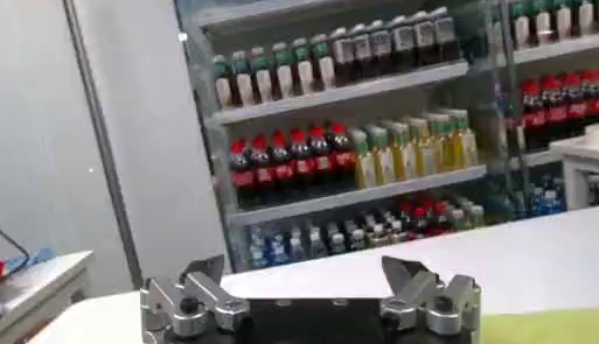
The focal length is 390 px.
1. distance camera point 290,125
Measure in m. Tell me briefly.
About 1.63m.
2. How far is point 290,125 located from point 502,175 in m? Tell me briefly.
Around 0.81m.
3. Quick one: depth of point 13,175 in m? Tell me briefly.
About 1.89m.
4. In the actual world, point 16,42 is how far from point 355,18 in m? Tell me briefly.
About 1.63m apart.
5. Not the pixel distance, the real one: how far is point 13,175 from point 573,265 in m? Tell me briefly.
Straight line: 2.29m.
